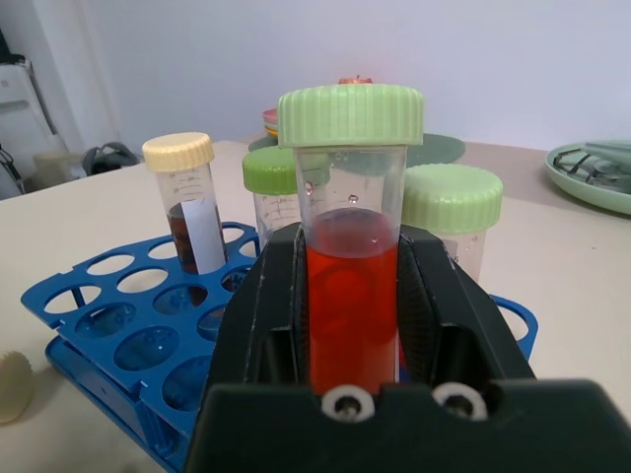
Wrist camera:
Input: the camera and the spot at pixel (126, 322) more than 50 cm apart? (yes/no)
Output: No.
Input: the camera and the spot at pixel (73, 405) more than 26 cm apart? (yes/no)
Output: No.
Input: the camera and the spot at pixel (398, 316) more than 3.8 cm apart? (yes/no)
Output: Yes.
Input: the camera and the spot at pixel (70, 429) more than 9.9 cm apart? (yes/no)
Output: Yes.
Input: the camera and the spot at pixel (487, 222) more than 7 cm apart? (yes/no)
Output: Yes.
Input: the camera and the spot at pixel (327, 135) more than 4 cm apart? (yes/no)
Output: Yes.
